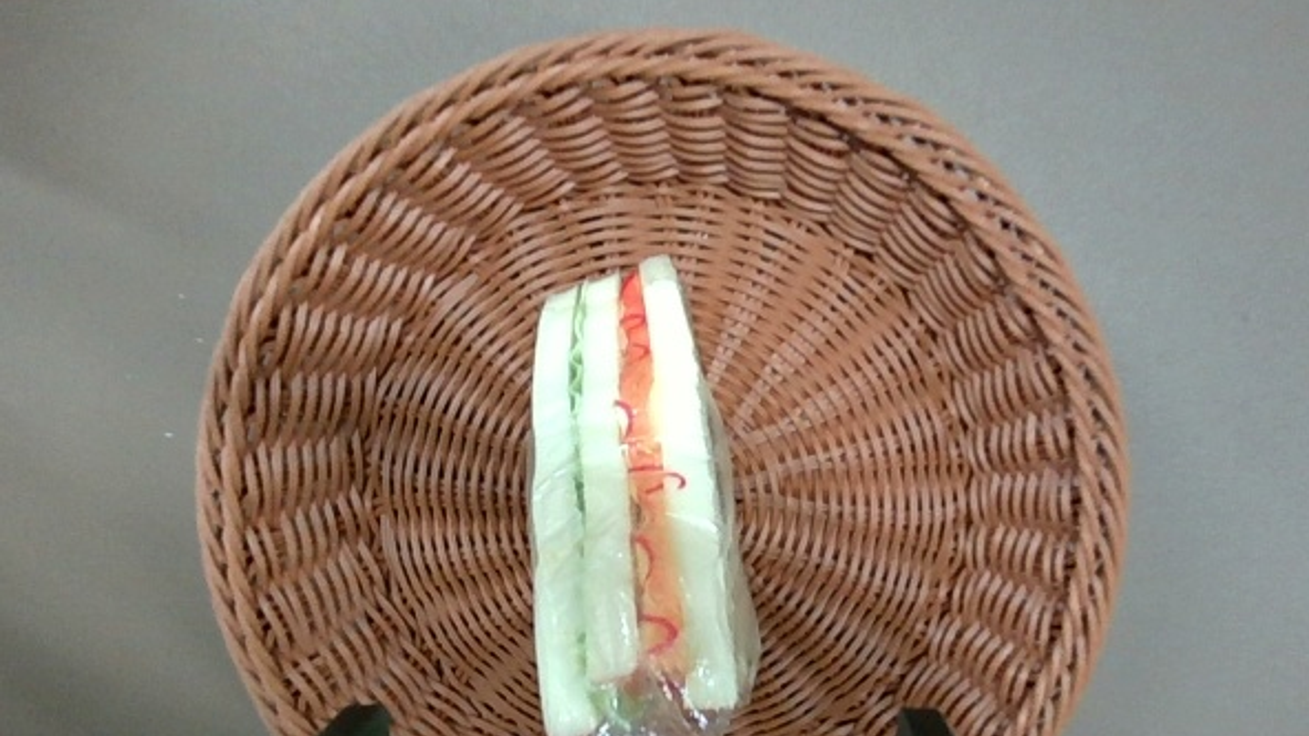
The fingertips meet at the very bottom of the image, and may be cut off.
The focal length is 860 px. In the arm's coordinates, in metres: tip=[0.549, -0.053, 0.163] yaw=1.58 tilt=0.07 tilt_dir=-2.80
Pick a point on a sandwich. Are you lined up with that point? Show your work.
Sandwich: pixel (629, 524)
Going straight down, the gripper lands at: (665, 652)
Gap right in the image ≈ -0.010 m
Gap up in the image ≈ 0.027 m
Image right, in the arm's axes = (cos(yaw), sin(yaw)) = (cos(1.58), sin(1.58)) = (-0.009, 1.000)
Image up, in the arm's axes = (-sin(yaw), cos(yaw)) = (-1.000, -0.009)
Move = gap right * image right + gap up * image up = -0.010 * (-0.009, 1.000) + 0.027 * (-1.000, -0.009) = (-0.027, -0.010) m
New position = tip + move = (0.549, -0.053) + (-0.027, -0.010) = (0.522, -0.063) m
Distance to move = sqrt((-0.027)^2 + (-0.010)^2) = 0.029 m
Lined up (within 0.02 m)? 0.029 >= 0.02, so no
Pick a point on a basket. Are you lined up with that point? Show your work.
Basket: pixel (931, 460)
Going straight down, the gripper lands at: (665, 652)
Gap right in the image ≈ 0.087 m
Gap up in the image ≈ 0.032 m
Image right, in the arm's axes = (cos(yaw), sin(yaw)) = (cos(1.58), sin(1.58)) = (-0.009, 1.000)
Image up, in the arm's axes = (-sin(yaw), cos(yaw)) = (-1.000, -0.009)
Move = gap right * image right + gap up * image up = 0.087 * (-0.009, 1.000) + 0.032 * (-1.000, -0.009) = (-0.033, 0.087) m
New position = tip + move = (0.549, -0.053) + (-0.033, 0.087) = (0.516, 0.034) m
Distance to move = sqrt((-0.033)^2 + 0.087^2) = 0.093 m
Lined up (within 0.02 m)? 0.093 >= 0.02, so no
